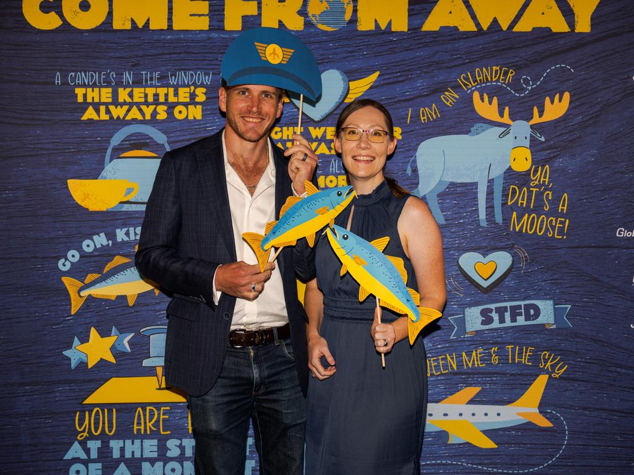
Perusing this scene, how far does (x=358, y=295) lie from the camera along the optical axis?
179 cm

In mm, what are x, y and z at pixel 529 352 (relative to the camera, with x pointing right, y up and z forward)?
(1016, -549, 2713)

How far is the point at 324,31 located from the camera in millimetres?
2598

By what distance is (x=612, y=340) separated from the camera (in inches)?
107

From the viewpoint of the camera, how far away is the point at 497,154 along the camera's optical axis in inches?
105

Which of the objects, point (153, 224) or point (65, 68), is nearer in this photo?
point (153, 224)

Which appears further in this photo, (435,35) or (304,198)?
(435,35)

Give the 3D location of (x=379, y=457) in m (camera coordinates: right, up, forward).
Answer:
(0.19, -0.68, 1.76)

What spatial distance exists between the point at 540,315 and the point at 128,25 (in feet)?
7.65

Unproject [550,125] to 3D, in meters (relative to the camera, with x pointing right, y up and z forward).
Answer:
(1.11, 0.53, 2.68)

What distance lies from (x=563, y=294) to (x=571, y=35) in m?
1.23

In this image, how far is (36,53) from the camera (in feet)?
8.37

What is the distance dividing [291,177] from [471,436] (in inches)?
63.7

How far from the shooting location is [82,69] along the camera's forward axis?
256cm

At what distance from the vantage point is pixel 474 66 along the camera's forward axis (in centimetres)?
265

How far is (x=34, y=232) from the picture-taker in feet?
8.48

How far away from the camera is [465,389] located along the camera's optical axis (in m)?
2.71

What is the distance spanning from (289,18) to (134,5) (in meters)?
0.70

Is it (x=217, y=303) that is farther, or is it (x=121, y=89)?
(x=121, y=89)

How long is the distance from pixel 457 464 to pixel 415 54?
1.95 meters

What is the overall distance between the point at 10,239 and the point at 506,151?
232 cm
